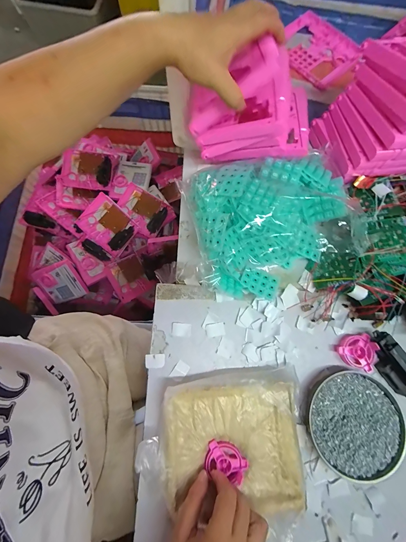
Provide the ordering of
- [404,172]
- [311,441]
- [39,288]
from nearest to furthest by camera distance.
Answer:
1. [311,441]
2. [404,172]
3. [39,288]

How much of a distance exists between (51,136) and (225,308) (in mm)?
322

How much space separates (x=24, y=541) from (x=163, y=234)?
728 mm

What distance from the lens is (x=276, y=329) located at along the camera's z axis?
381 mm

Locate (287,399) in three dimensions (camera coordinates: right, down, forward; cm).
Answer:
(11.9, 18.2, 33.4)

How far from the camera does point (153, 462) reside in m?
0.30

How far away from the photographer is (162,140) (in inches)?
40.19

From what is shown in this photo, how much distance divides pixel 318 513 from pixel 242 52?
60.9 cm

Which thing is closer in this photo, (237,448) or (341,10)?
(237,448)

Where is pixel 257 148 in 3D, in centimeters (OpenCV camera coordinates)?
(8.8, -20.0, 38.5)

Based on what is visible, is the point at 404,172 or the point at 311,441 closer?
the point at 311,441

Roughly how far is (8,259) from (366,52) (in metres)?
1.03

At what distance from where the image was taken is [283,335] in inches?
14.98

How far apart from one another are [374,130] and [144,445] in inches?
21.30

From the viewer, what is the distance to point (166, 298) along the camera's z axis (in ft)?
1.28

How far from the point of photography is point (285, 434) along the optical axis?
0.33 meters

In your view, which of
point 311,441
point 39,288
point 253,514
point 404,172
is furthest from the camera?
point 39,288

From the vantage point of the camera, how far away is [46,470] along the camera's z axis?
8.53 inches

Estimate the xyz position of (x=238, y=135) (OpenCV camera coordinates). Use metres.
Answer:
(0.052, -0.200, 0.350)

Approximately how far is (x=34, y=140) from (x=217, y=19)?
239 millimetres

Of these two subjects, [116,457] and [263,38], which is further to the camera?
[116,457]

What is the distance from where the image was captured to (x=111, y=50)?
0.772ft

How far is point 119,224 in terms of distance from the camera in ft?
2.53
